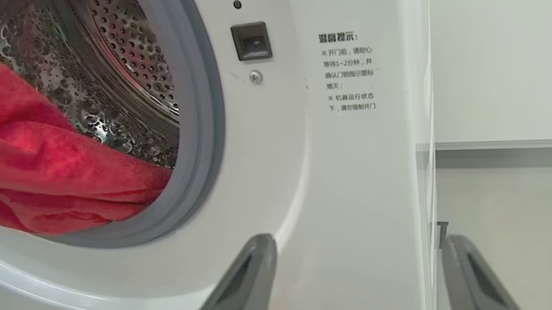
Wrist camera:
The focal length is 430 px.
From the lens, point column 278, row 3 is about 23.6 cm away.
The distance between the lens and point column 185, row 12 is 25.8 cm.
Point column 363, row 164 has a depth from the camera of 25.3 cm.
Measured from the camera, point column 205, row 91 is 27.8 cm away.
